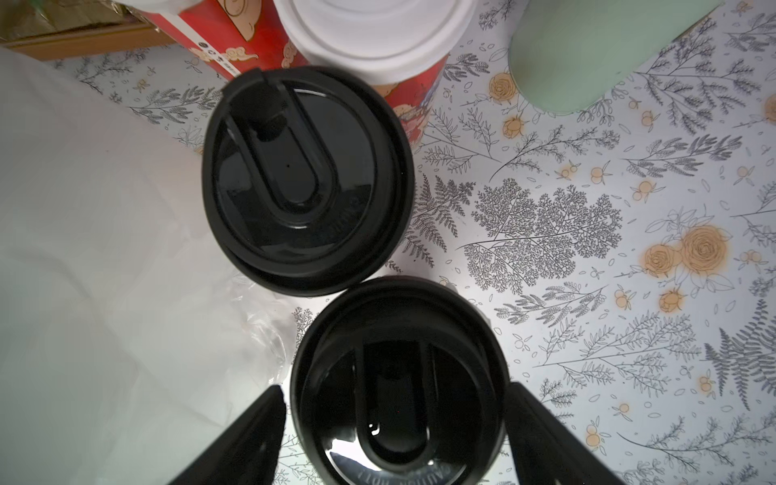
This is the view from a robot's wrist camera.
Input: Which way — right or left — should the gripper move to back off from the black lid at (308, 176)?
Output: Right
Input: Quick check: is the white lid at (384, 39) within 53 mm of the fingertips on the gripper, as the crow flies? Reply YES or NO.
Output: NO
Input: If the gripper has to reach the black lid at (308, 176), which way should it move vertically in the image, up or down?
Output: Up
